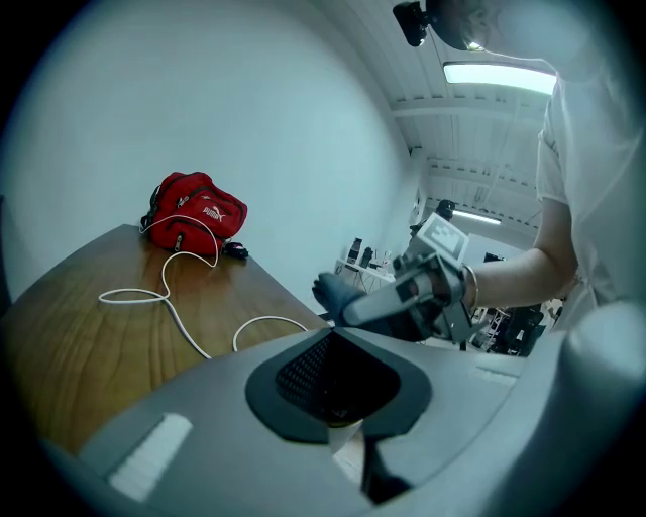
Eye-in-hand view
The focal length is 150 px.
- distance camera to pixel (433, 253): 15.2 centimetres
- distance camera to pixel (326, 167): 105.9 centimetres
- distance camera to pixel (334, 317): 16.1 centimetres
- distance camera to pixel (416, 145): 204.6 centimetres
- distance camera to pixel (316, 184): 105.2 centimetres
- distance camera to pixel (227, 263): 49.1 centimetres
